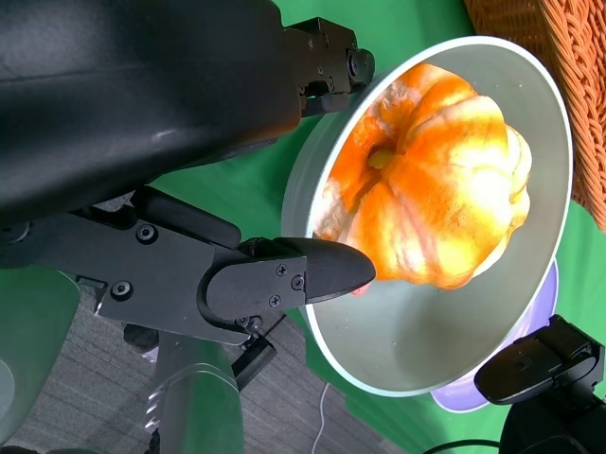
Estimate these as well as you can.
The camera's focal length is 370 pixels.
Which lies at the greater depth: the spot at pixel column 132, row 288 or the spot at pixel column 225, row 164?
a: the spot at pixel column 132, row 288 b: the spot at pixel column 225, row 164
b
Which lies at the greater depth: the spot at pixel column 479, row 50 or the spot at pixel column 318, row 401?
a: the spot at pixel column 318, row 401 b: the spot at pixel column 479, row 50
a
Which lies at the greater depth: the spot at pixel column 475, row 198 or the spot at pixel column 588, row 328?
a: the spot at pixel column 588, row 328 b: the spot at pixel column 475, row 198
a
